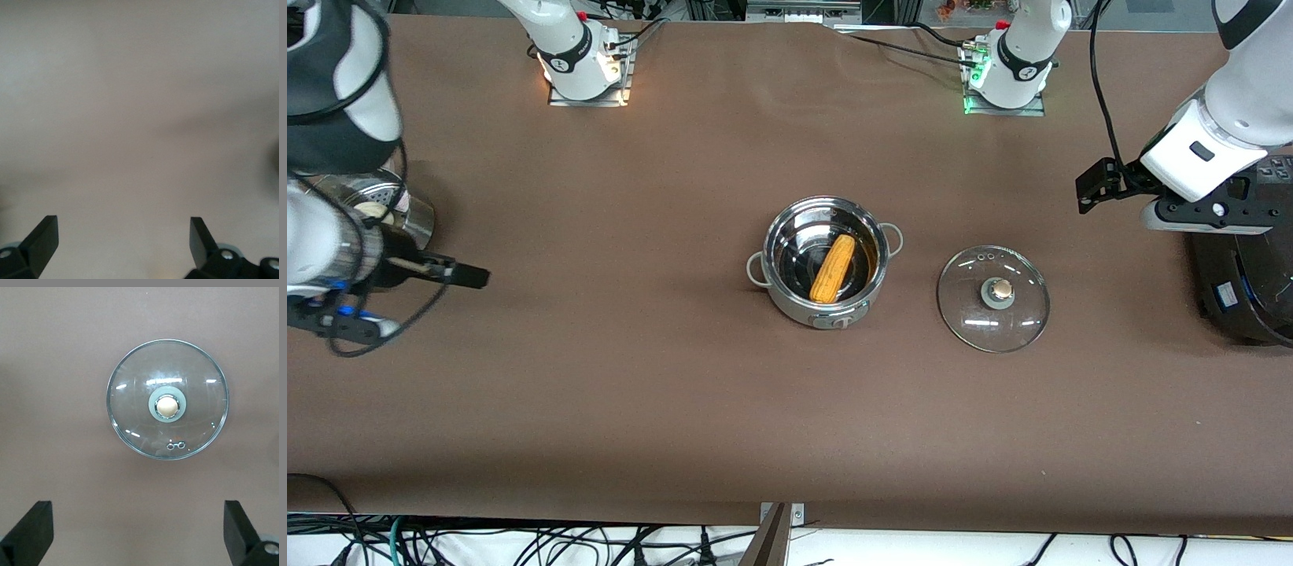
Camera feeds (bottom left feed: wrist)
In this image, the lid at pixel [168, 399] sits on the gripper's right.
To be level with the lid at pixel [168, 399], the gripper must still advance 16 in.
